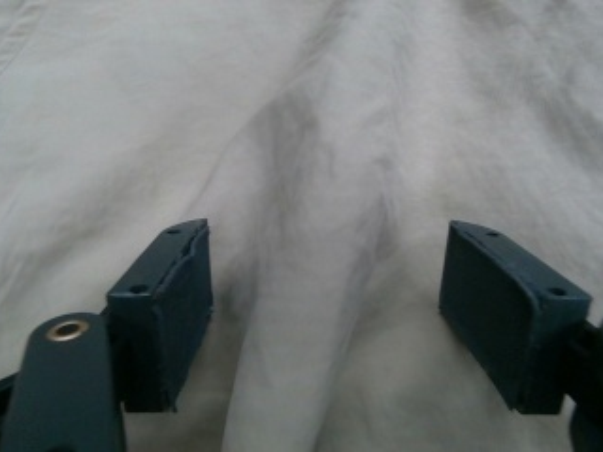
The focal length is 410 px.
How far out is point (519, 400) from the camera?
7.2 cm

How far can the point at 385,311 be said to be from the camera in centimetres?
9.9

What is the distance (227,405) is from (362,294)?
0.131ft

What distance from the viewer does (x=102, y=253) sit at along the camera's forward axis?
0.100m

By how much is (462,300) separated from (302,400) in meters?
0.040

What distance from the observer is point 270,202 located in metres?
0.113

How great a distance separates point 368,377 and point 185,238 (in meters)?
0.050

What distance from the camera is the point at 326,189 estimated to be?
0.365 ft

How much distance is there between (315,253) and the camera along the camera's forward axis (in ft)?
0.327

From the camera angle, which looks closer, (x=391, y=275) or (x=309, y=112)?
(x=391, y=275)

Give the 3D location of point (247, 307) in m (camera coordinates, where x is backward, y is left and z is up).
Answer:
(-0.096, 0.013, -0.019)

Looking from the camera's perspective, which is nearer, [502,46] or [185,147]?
[185,147]

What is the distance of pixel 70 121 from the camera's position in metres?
0.132

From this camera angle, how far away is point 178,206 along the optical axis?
113mm

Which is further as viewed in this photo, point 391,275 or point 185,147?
point 185,147

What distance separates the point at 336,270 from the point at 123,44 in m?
0.131

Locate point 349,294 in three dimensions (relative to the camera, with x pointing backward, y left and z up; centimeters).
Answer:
(-9.7, -1.1, -1.6)

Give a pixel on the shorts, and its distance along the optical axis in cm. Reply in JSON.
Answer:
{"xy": [313, 121], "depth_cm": 13.0}
